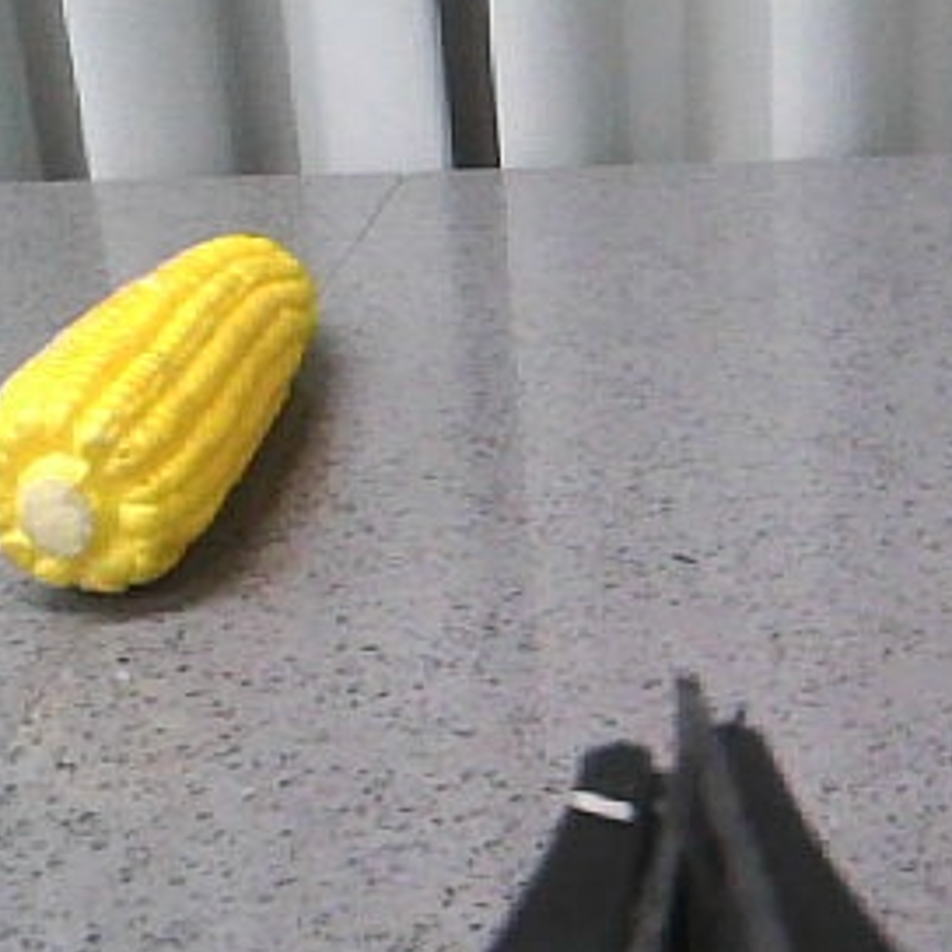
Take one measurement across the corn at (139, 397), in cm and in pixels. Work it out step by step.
Actual size ≈ 5.1 cm
Opposite edges: (70, 327), (233, 491)
Size in pixels = sqrt((233 - 70)^2 + (491 - 327)^2) = 231 px
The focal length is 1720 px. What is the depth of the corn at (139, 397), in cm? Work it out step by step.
Distance from the camera = focal length * actual size / size in pixels = 1720 * 5.1 / 231 = 38.0 cm
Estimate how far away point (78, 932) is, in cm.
26.6
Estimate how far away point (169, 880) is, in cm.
27.7
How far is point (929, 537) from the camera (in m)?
0.377
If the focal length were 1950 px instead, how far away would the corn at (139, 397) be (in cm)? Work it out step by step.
Distance from the camera = focal length * actual size / size in pixels = 1950 * 5.1 / 231 = 43.1 cm
